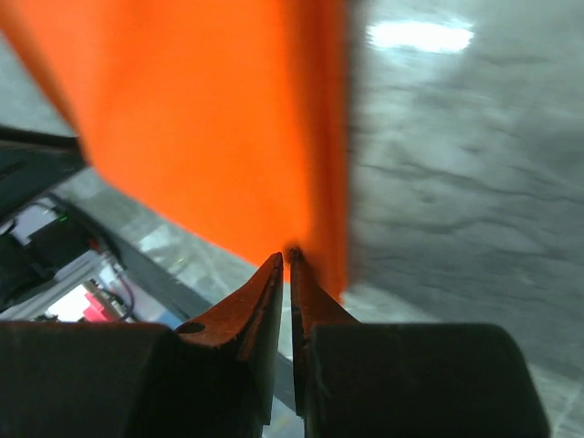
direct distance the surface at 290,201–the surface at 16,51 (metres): 0.224
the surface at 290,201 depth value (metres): 0.129
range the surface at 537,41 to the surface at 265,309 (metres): 0.079
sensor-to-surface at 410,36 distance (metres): 0.074
